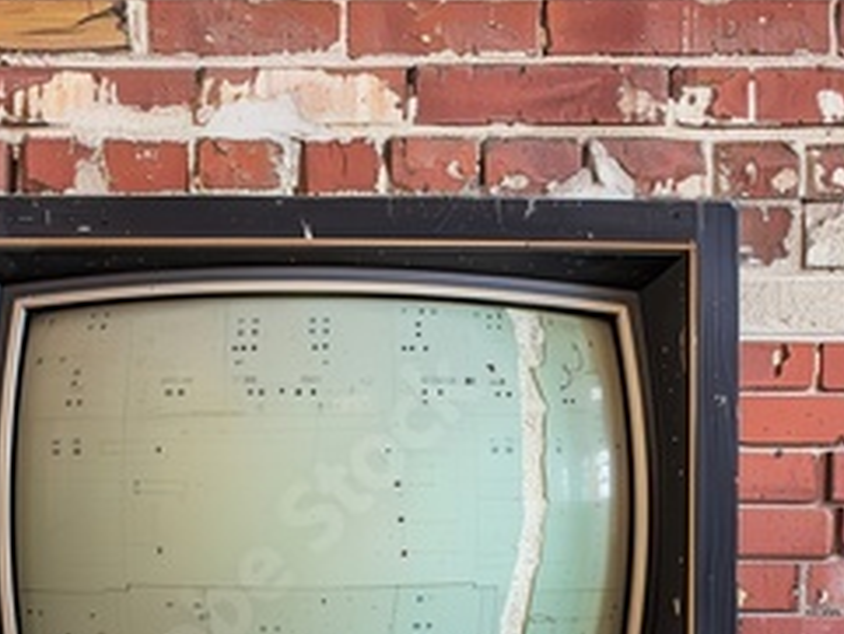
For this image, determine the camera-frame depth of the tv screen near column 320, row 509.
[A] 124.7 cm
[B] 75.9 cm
A
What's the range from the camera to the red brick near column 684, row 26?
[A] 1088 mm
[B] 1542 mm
B
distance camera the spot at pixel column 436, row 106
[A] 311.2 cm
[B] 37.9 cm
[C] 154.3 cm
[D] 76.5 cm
C
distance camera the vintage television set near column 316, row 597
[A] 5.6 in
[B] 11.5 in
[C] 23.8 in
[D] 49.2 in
D
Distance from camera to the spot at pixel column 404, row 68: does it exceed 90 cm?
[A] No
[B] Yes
B
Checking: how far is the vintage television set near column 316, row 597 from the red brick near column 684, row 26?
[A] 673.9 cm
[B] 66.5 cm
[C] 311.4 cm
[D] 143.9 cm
B
